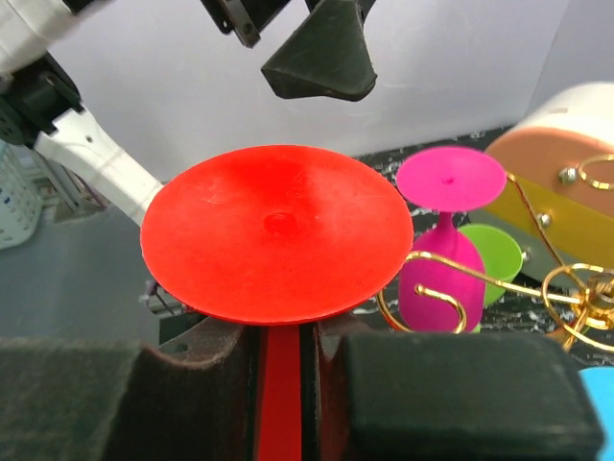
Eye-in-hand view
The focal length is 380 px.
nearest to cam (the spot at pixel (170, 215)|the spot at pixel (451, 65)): the spot at pixel (170, 215)
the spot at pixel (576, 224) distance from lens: 18.5 in
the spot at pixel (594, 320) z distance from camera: 8.1 in
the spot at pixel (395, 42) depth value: 28.0 in
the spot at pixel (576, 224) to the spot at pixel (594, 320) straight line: 12.8 in
